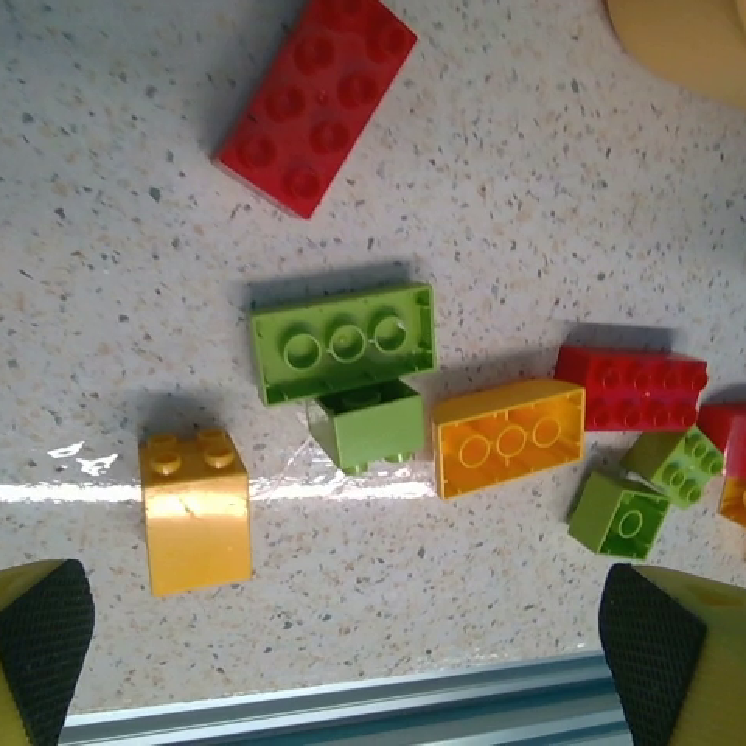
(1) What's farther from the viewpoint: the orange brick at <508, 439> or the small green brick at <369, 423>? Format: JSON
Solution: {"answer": "orange brick"}
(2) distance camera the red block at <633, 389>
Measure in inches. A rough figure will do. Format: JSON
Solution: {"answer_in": 10}
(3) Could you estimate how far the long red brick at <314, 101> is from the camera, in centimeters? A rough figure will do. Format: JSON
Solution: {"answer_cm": 17}
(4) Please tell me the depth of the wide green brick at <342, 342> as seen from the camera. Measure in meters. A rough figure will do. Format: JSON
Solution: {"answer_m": 0.21}
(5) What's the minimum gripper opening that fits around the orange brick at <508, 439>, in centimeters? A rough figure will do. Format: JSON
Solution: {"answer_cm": 4}
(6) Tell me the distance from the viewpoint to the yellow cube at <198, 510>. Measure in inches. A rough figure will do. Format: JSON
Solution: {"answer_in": 7}
